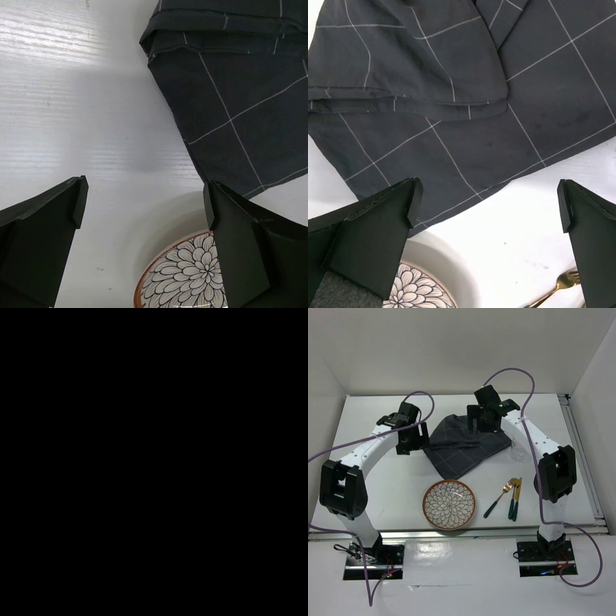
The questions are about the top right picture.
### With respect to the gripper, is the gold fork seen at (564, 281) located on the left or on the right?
The gold fork seen at (564, 281)? right.

